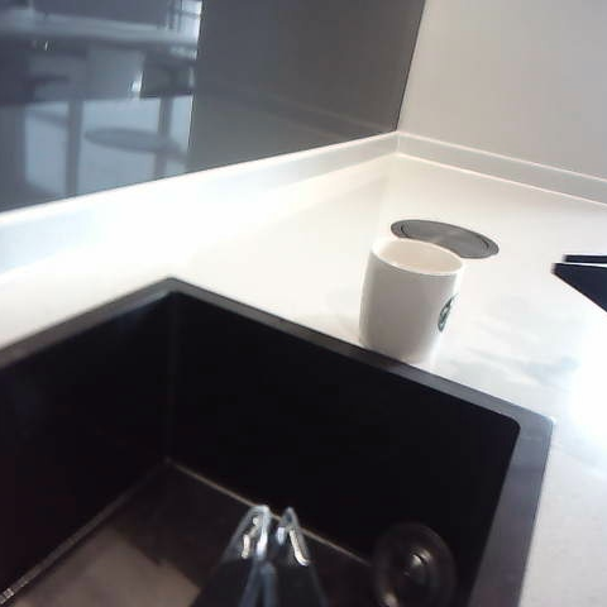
Operator: What's the distance from the claw tips to the white ceramic cylindrical mug? [cm] Digits only.
Robot: 41.1
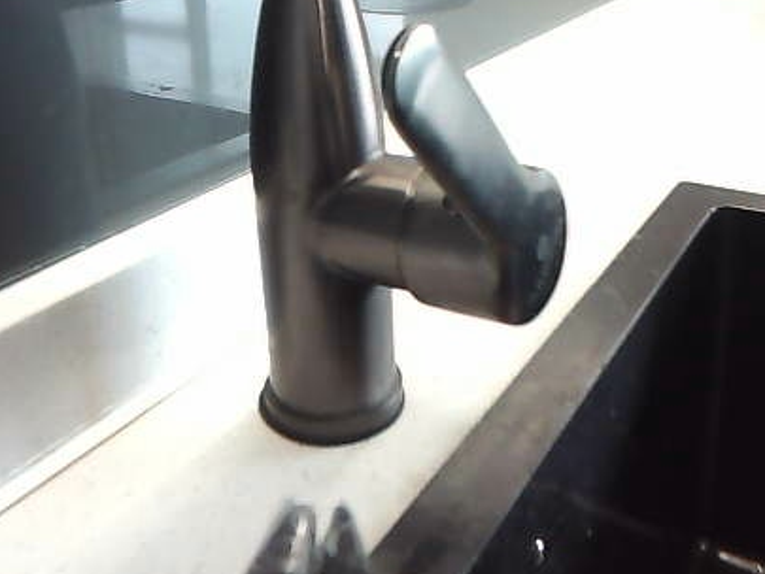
Operator: What's the distance from the claw tips to the steel faucet? [cm] Digits only.
Robot: 14.6
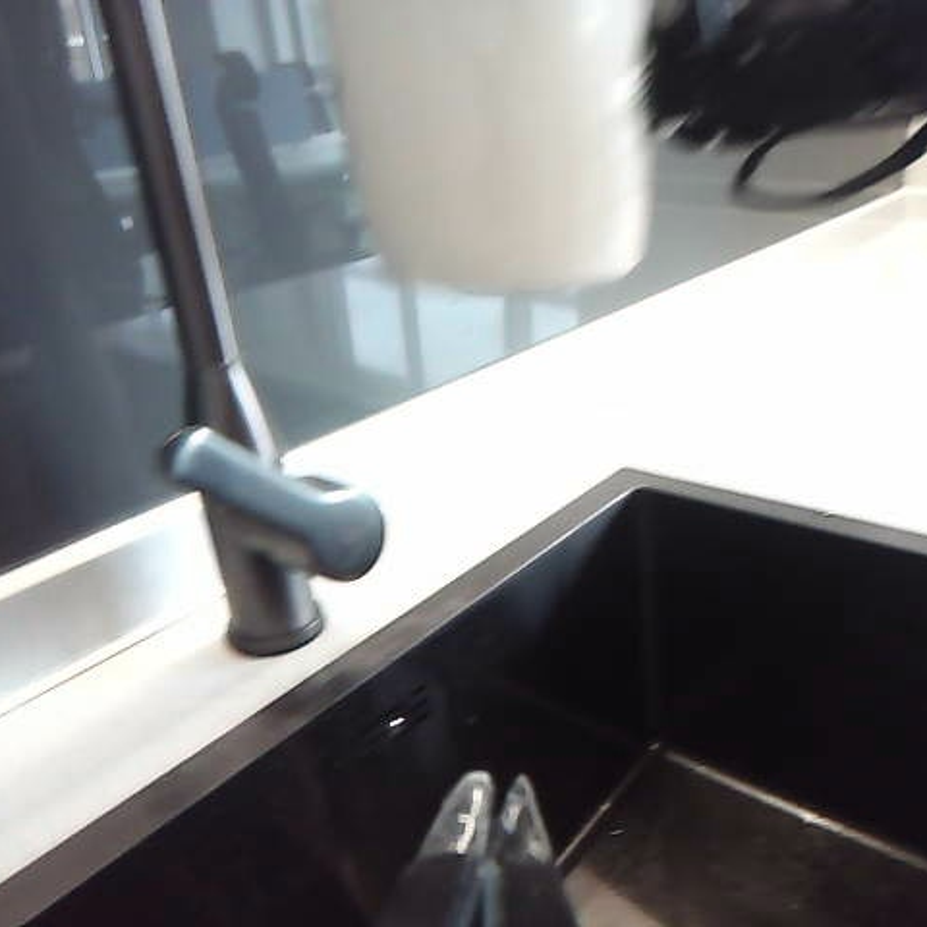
Operator: What's the distance from the claw tips to the white ceramic cylindrical mug? [cm] Digits only.
Robot: 18.0
